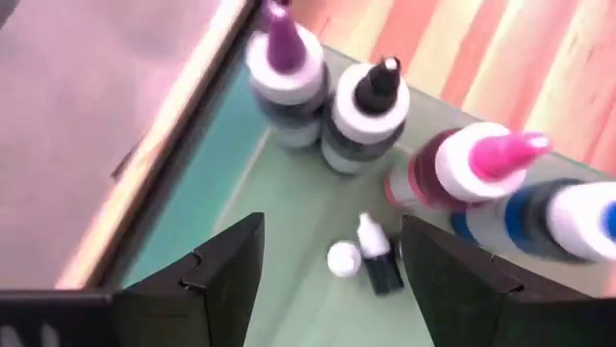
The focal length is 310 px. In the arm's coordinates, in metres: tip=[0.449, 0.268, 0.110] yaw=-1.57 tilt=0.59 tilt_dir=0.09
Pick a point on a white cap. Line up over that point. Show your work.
White cap: pixel (343, 254)
Spot straight below the gripper: (334, 240)
Error right in the picture ≈ 0.004 m
Error up in the picture ≈ -0.009 m
Picture right, in the arm's axes = (cos(yaw), sin(yaw)) = (cos(-1.57), sin(-1.57)) = (0.001, -1.000)
Picture up, in the arm's axes = (-sin(yaw), cos(yaw)) = (1.000, 0.001)
Move = error right × picture right + error up × picture up = 0.004 × (0.001, -1.000) + (-0.009) × (1.000, 0.001) = (-0.009, -0.004) m
Target = tip + move = (0.449, 0.268) + (-0.009, -0.004) = (0.440, 0.264) m
Length of the move = √((-0.009)² + (-0.004)²) = 0.010 m
Lined up already (within 0.02 m)? 0.010 < 0.02, so yes
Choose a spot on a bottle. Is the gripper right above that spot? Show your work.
Bottle: pixel (364, 124)
Spot straight below the gripper: (334, 240)
Error right in the picture ≈ 0.010 m
Error up in the picture ≈ 0.037 m
Picture right, in the arm's axes = (cos(yaw), sin(yaw)) = (cos(-1.57), sin(-1.57)) = (0.001, -1.000)
Picture up, in the arm's axes = (-sin(yaw), cos(yaw)) = (1.000, 0.001)
Move = error right × picture right + error up × picture up = 0.010 × (0.001, -1.000) + 0.037 × (1.000, 0.001) = (0.037, -0.010) m
Target = tip + move = (0.449, 0.268) + (0.037, -0.010) = (0.486, 0.258) m
Length of the move = √(0.037² + (-0.010)²) = 0.038 m
Lined up (within 0.02 m)? 0.038 ≥ 0.02, so no
